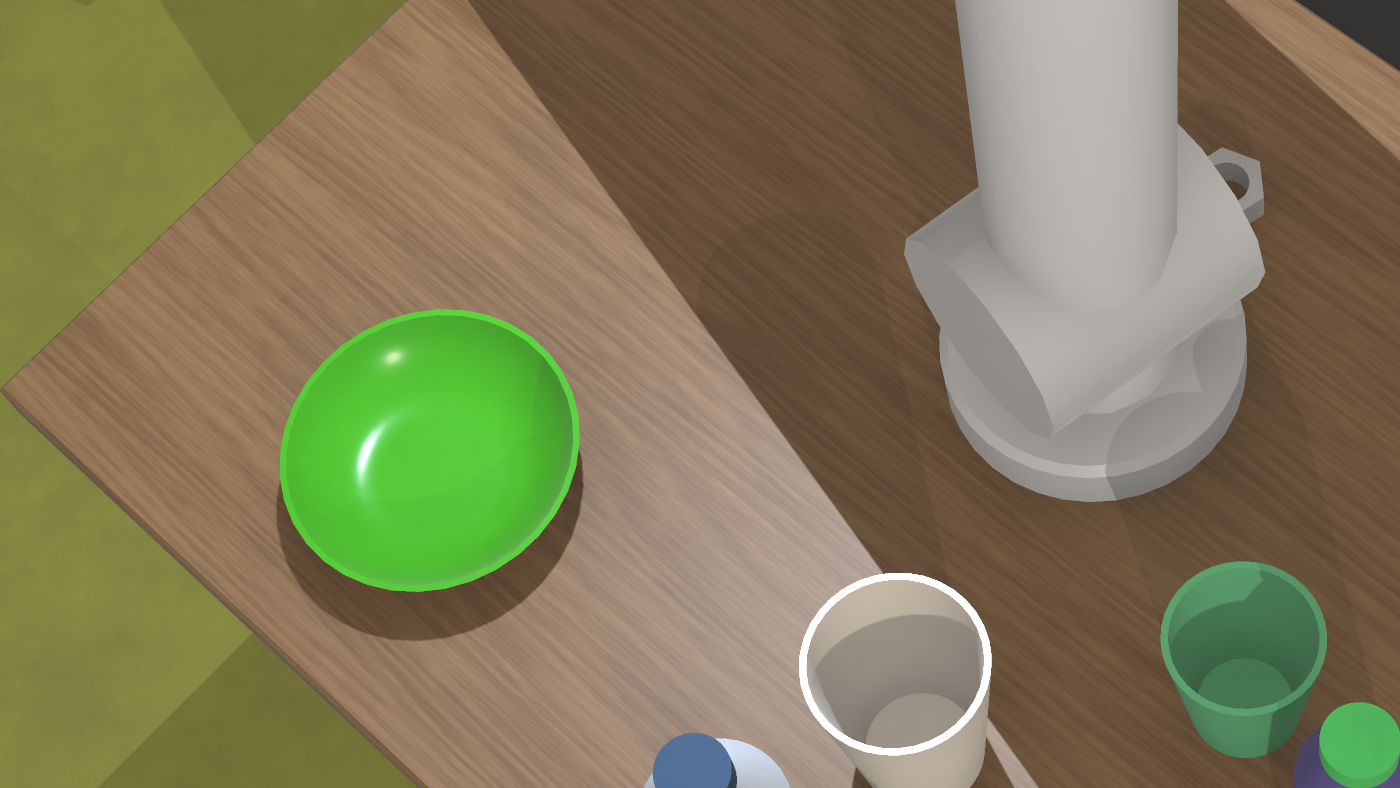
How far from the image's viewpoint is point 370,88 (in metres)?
1.54

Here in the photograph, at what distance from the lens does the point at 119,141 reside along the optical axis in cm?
240.6

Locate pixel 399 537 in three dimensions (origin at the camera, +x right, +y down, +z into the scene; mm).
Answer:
(-137, 65, 1429)

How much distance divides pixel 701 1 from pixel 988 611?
1.144ft

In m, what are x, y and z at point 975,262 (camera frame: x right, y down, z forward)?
(0.112, -0.053, 1.272)

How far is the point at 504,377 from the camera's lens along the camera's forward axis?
1.45 m

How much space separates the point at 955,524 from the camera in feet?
4.57

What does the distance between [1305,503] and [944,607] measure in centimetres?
19.4

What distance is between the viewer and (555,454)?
142.1 cm

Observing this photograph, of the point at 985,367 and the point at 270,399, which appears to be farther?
the point at 270,399

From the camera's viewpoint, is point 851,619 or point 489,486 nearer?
point 851,619

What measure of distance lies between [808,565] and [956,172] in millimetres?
206

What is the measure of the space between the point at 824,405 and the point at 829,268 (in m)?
0.07

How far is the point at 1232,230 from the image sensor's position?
4.204 feet

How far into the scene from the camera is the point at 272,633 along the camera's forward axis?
1424mm

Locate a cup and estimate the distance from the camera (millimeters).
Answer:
(1244, 654), 1337 millimeters

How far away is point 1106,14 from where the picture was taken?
1053 mm

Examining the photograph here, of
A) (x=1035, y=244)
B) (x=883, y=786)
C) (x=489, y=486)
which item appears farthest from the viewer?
(x=489, y=486)
